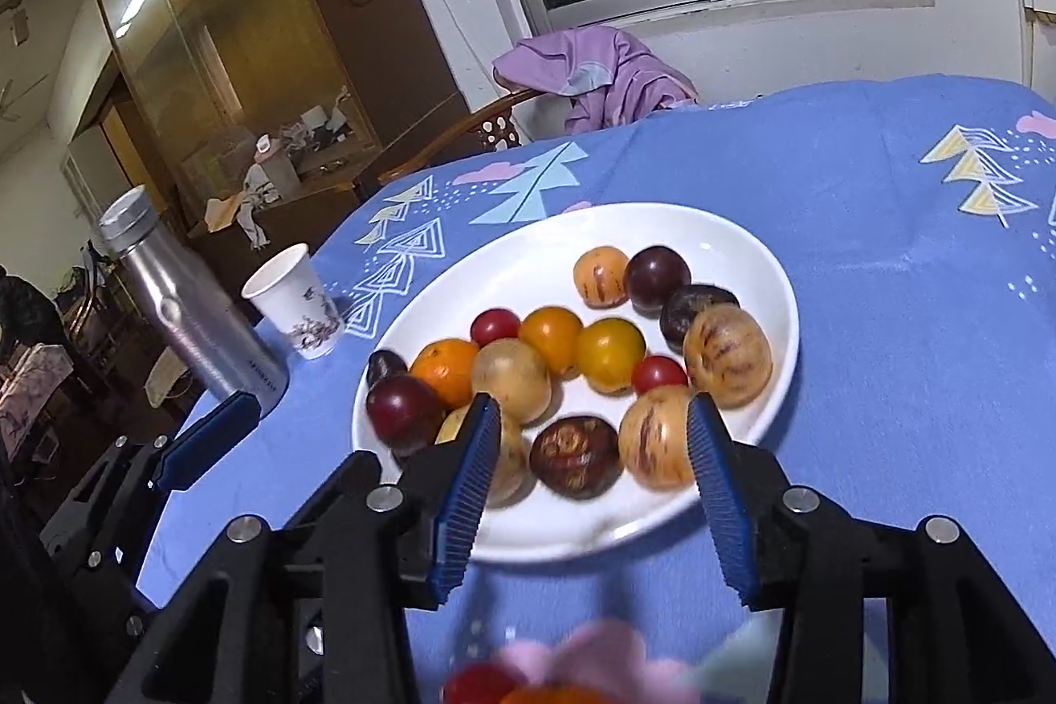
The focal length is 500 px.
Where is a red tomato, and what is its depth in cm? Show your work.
Pixel: (653, 372)
Edges: (631, 378), (682, 367)
Size in the image = sqrt((682 - 631)^2 + (378 - 367)^2) = 52 px
Physical size: about 2.5 cm
Depth = focal length * physical size / size in the image = 500 * 2.5 / 52 = 24.0 cm
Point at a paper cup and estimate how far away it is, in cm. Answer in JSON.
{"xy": [287, 292], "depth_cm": 34.6}
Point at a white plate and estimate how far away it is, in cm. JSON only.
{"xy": [519, 271], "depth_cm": 35.7}
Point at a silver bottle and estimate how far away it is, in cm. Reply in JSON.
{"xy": [175, 285], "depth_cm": 27.4}
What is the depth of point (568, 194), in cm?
45.2
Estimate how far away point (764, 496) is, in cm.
7.9
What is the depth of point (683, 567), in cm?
18.0
